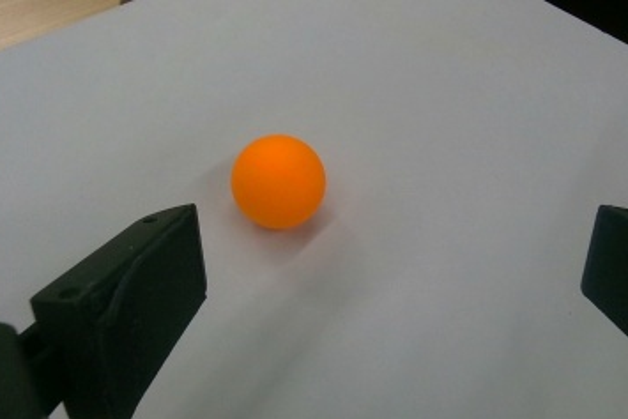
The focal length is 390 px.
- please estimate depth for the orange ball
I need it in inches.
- 6.1 in
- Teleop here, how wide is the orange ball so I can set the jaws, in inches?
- 1.5 in
